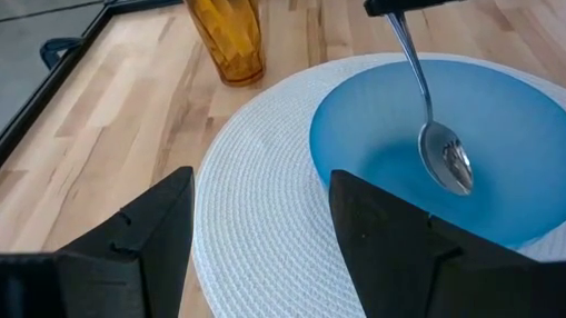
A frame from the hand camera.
**Question:** Would nudging the spoon at [435, 129] a little to the left in the camera's view make the gap between the spoon at [435, 129] and the gripper smaller or larger?
A: smaller
B: larger
**Answer:** A

**Question:** If this photo were cut into a left photo and a right photo, which one, left or right, would the bowl at [496, 140] mostly be missing from?
A: left
B: right
**Answer:** A

**Question:** Swiping the spoon at [435, 129] away from the gripper: left or right, from the camera's view?
A: right
B: left
**Answer:** A

